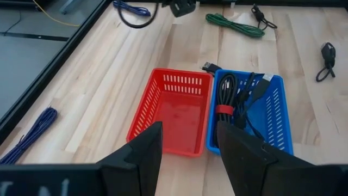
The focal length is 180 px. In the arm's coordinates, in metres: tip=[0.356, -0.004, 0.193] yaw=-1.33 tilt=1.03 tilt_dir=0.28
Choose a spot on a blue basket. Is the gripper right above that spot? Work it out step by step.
Blue basket: at (277, 116)
Spot straight below the gripper: (191, 195)
Gap right in the picture ≈ 0.145 m
Gap up in the picture ≈ 0.103 m
Picture right, in the arm's axes = (cos(yaw), sin(yaw)) = (cos(-1.33), sin(-1.33)) = (0.238, -0.971)
Picture up, in the arm's axes = (-sin(yaw), cos(yaw)) = (0.971, 0.238)
Move = gap right * picture right + gap up * picture up = 0.145 * (0.238, -0.971) + 0.103 * (0.971, 0.238) = (0.135, -0.116) m
Target = tip + move = (0.356, -0.004) + (0.135, -0.116) = (0.491, -0.120) m
Length of the move = sqrt(0.135^2 + (-0.116)^2) = 0.178 m
Lined up (within 0.02 m)? 0.178 >= 0.02, so no
